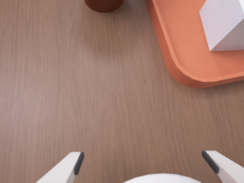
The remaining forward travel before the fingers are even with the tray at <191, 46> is 3.7 in.
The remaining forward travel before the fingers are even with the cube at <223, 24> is 2.8 in.
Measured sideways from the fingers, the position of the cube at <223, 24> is 3.4 in to the right.
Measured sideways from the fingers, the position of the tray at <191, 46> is 2.6 in to the right.
